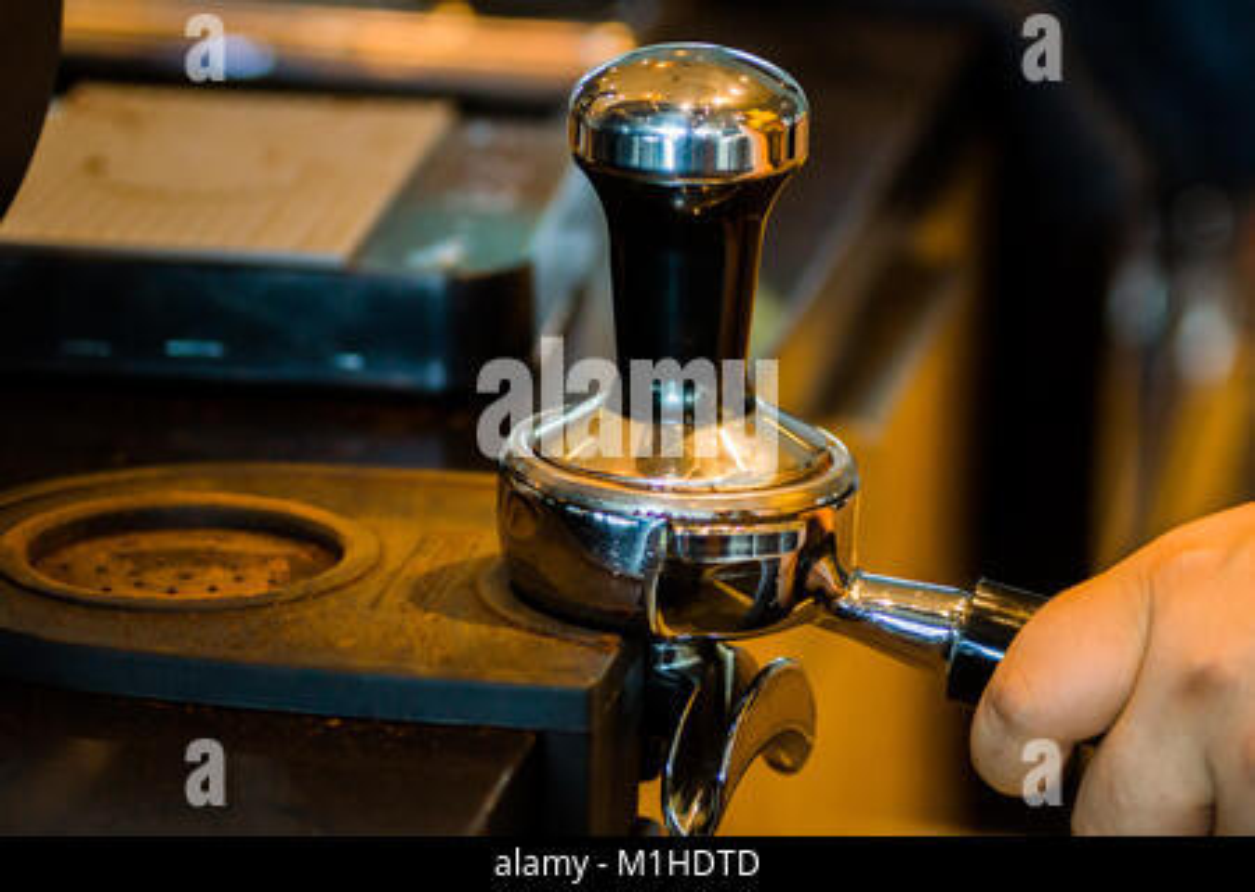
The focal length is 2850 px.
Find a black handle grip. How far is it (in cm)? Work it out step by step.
Position in the image: (985, 636)
Opposite edges: (952, 698), (1013, 589)
Apparent size = √((1013 − 952)² + (698 − 589)²) = 125 px
Real size ≈ 2.5 cm
Distance from the camera = focal length × real size ÷ apparent size = 2850 × 2.5 ÷ 125 = 57.0 cm
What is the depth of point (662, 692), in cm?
58.4
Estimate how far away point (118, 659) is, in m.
0.55
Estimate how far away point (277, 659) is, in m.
0.55
